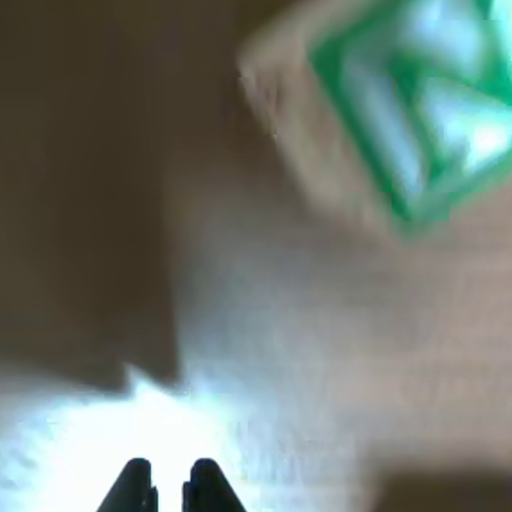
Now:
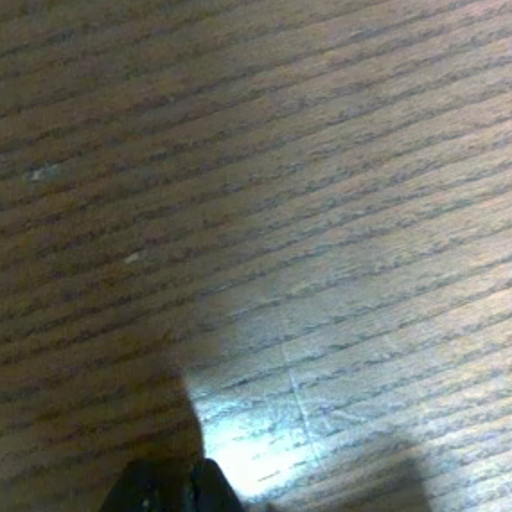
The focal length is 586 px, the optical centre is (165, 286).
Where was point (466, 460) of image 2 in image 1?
out of view
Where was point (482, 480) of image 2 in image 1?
out of view
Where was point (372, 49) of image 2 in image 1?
out of view
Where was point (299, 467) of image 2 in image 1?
out of view
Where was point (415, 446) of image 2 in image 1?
out of view
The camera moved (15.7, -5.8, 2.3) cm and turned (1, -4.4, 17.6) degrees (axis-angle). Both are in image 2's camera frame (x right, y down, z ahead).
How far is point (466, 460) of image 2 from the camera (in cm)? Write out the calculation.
Same point in image 1: out of view, so can't triangulate
Depth ≈ 10.4 cm
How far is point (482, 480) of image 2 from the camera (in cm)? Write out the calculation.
Same point in image 1: out of view, so can't triangulate
Depth ≈ 10.6 cm
